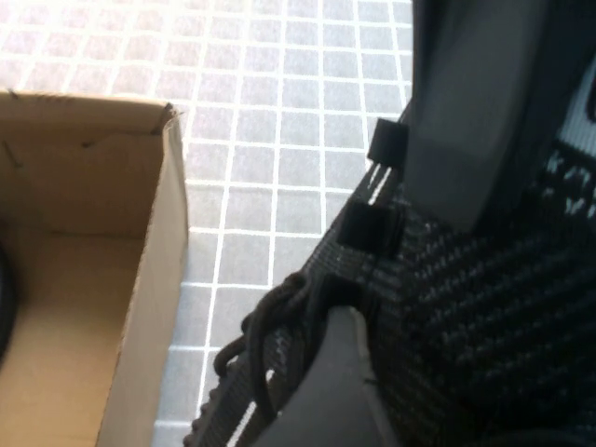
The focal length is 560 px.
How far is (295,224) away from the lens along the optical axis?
43.2 centimetres

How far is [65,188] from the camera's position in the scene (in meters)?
0.366

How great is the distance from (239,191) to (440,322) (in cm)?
35.2

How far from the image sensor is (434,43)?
10.1 cm

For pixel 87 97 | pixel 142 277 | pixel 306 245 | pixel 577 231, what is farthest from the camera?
pixel 306 245

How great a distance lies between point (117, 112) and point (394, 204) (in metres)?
0.230

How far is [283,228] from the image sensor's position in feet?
1.410

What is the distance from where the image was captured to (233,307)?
0.386 metres

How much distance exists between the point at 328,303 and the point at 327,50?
48.9 cm

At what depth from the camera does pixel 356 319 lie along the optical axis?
0.320 feet

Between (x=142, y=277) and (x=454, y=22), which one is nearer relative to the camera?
(x=454, y=22)

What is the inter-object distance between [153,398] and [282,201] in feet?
0.607

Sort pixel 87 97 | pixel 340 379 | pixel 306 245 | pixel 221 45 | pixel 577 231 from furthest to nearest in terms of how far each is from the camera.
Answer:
pixel 221 45 > pixel 306 245 > pixel 87 97 > pixel 577 231 > pixel 340 379

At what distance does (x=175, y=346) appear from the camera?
0.368 m

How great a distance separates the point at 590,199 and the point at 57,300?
0.355m

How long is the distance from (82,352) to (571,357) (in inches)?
12.64

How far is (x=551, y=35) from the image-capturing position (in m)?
0.079

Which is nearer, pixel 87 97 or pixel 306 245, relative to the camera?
pixel 87 97

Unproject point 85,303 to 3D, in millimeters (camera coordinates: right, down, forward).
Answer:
(-139, 44, 377)

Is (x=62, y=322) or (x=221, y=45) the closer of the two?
(x=62, y=322)

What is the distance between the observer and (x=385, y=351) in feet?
0.388

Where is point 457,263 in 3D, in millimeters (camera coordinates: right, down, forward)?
(31, 5, 106)

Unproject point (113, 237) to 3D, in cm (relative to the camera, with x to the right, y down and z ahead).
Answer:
(-13.0, 0.1, 40.6)
